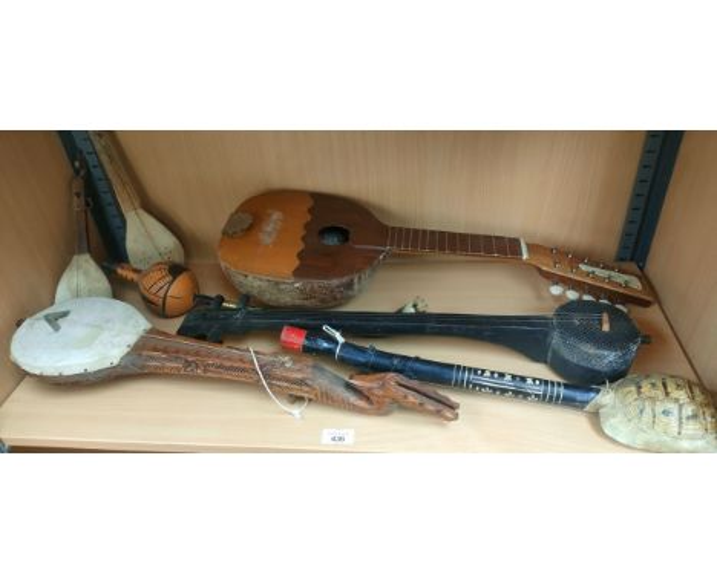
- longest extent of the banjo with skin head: 592 mm
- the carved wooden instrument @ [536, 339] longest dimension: 612 mm
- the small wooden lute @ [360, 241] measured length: 612 mm
